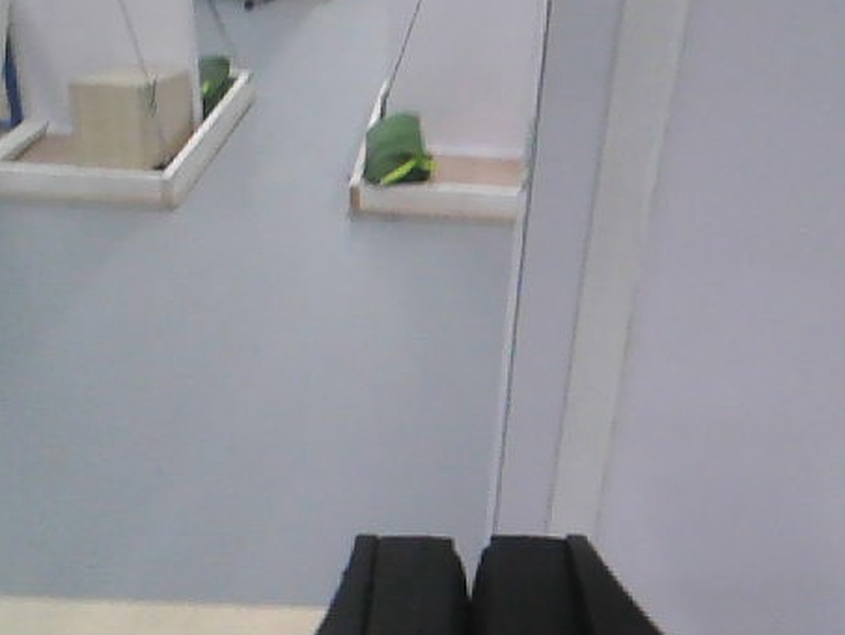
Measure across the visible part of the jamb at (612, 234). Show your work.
Actual span ~ 2.8 cm
Edges: (591, 232), (642, 239)
Span in pixels = sqrt((642 - 591)**2 + (239 - 232)**2) = 51 px
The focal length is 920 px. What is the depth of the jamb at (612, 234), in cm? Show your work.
Distance from the camera = focal length * actual span / span in pixels = 920 * 2.8 / 51 = 50.5 cm
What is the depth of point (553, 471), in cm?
55.6
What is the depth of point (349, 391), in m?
1.976
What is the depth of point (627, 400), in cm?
53.7
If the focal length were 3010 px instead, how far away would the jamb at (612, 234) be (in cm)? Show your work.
Distance from the camera = focal length * actual span / span in pixels = 3010 * 2.8 / 51 = 165.3 cm
